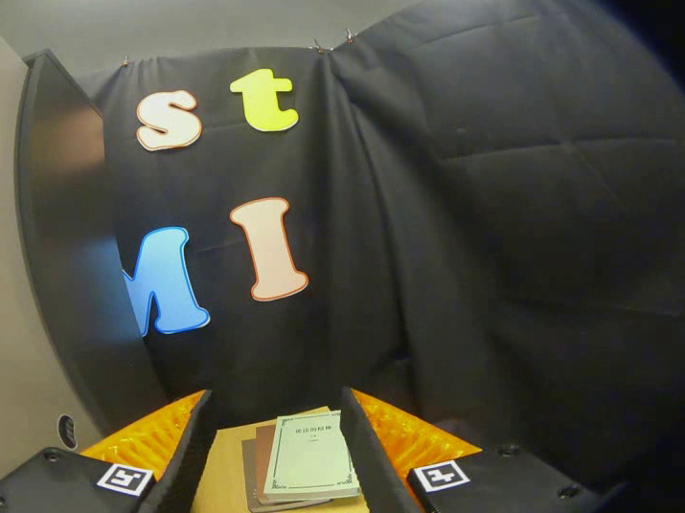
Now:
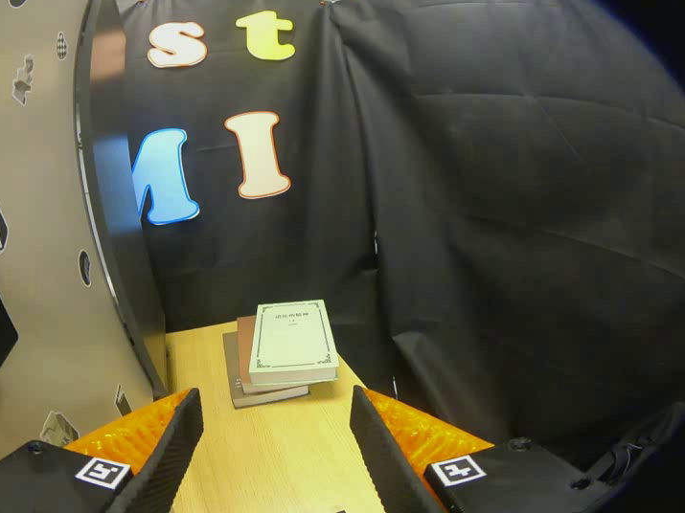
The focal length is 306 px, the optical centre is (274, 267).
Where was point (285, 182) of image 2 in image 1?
[301, 279]
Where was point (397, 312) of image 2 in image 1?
[431, 407]
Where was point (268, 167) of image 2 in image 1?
[282, 264]
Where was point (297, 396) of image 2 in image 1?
[318, 503]
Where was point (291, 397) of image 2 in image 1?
[311, 504]
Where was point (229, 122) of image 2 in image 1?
[234, 214]
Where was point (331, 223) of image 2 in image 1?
[357, 316]
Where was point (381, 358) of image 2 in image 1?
hidden
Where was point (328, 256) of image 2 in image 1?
[354, 353]
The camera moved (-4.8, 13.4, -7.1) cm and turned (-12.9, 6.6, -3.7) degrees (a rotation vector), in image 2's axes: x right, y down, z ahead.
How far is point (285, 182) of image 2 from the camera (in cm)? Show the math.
Match in image 1: (301, 279)
Lens distortion: too large to triangulate
Estimated depth: about 90.8 cm
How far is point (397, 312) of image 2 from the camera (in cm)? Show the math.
Match in image 1: (431, 407)
Lens distortion: too large to triangulate
Estimated depth: about 88.2 cm
